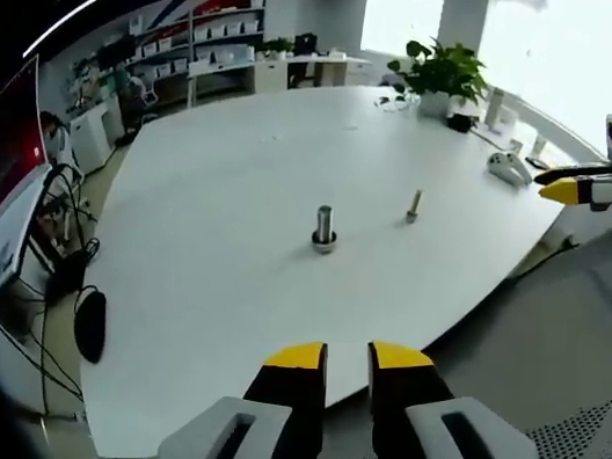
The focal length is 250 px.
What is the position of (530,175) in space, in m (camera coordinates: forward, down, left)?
(0.494, -0.171, -0.663)

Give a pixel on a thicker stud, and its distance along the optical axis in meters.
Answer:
(325,230), 0.327 meters

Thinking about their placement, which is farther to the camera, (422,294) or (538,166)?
(538,166)

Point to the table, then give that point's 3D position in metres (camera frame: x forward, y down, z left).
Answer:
[224,288], at (0.309, 0.076, 0.111)

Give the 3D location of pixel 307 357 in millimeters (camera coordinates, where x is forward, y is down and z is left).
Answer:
(93, 53, 1)

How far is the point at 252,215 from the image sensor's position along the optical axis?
0.411 metres

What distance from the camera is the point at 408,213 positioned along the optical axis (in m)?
0.394

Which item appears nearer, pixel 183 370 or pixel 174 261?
pixel 183 370

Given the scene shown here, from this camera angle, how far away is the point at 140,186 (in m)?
0.507

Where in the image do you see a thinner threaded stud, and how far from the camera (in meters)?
(414,206), 0.391 meters

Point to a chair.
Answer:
[606,415]

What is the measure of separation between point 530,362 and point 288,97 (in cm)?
117.3

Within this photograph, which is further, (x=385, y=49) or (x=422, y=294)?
(x=385, y=49)

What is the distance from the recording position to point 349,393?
21.1 centimetres

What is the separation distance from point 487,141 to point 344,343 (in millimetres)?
951

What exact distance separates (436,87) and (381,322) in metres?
0.908

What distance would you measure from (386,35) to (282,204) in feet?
13.829

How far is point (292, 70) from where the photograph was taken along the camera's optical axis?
339.1cm

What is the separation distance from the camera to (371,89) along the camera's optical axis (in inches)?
46.41

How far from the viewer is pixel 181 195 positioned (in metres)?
0.465

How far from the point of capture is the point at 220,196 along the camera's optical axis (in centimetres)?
45.3
